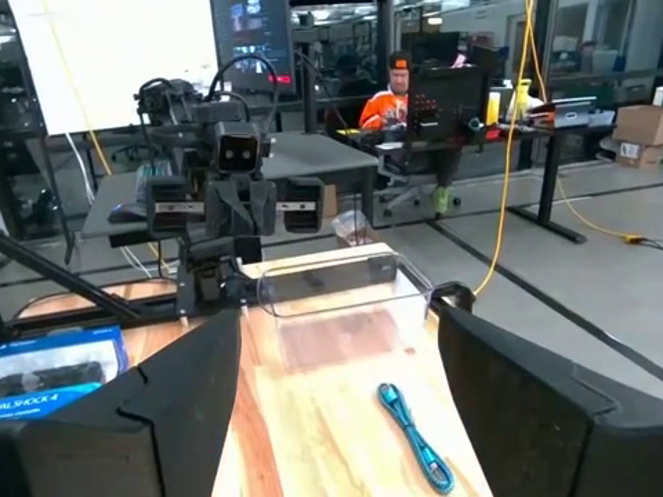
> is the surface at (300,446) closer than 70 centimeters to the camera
Yes.
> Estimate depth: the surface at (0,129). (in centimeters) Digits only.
304.6
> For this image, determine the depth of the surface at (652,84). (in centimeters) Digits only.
434.3
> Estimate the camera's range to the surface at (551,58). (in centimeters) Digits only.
409.9
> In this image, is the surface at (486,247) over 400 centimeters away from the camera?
No.
